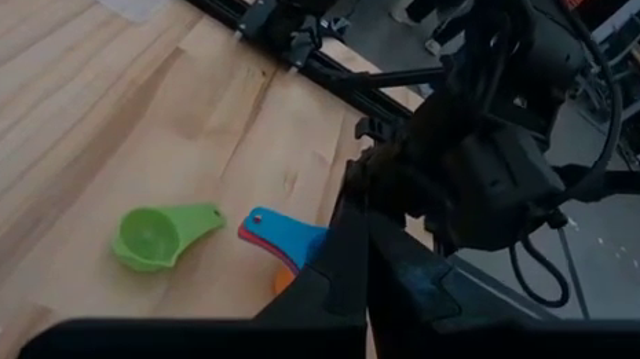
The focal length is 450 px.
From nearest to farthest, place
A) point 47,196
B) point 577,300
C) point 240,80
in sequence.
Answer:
point 47,196, point 240,80, point 577,300

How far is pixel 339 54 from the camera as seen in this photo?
87.8 cm

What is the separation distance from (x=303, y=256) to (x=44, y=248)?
0.233m

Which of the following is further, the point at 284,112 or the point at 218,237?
the point at 284,112

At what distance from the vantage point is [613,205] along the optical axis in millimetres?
3812

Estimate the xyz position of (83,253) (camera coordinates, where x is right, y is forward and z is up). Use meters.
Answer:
(-0.213, 0.406, -0.067)

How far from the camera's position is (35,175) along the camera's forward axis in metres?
0.422

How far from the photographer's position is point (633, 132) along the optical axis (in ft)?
16.370

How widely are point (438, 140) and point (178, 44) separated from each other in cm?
45.4

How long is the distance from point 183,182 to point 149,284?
12.8 centimetres

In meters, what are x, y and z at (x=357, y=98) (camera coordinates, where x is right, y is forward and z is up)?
(0.066, 0.791, 0.145)

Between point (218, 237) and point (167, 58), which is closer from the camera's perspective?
point (218, 237)

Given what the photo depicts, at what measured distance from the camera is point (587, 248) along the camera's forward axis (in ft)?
9.987

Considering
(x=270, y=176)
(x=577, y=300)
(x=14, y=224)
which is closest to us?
(x=14, y=224)

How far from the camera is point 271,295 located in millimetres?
487

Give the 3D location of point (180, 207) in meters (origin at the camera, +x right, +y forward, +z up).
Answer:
(-0.142, 0.461, -0.028)

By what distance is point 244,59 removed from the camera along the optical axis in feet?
2.301

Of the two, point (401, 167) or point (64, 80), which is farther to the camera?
point (64, 80)

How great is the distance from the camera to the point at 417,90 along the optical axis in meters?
0.971

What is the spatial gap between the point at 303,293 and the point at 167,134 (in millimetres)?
508

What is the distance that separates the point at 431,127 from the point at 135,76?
397 mm

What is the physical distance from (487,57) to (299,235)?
0.859 feet

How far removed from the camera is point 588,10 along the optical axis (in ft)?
2.311
